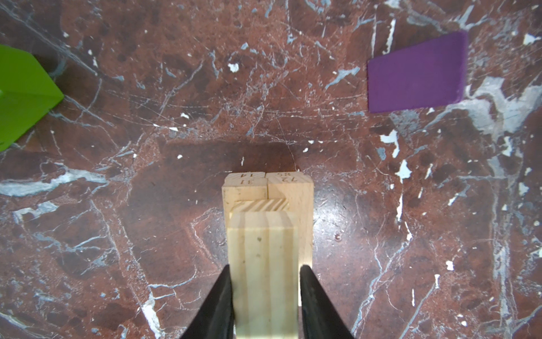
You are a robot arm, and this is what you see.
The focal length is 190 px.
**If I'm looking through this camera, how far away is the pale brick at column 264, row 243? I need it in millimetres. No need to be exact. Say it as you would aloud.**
seventy-six millimetres

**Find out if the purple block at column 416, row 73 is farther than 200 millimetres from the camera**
no

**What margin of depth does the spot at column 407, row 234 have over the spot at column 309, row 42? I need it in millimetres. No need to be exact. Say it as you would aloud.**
twenty-six millimetres

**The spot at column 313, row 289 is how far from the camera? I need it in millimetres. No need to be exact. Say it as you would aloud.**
seventy-five millimetres

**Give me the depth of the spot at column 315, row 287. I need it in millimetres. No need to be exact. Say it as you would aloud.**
seventy-six millimetres

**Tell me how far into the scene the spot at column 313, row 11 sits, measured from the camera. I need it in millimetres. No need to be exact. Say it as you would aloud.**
one hundred nine millimetres

